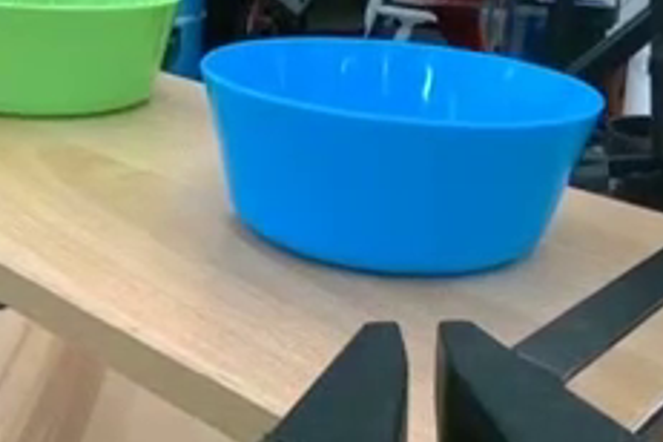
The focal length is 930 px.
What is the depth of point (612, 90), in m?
0.769
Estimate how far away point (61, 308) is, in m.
0.224
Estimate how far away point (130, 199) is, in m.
0.295
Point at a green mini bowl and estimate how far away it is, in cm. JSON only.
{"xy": [35, 41], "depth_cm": 36.2}
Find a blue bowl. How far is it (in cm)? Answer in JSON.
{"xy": [400, 144], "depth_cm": 22.8}
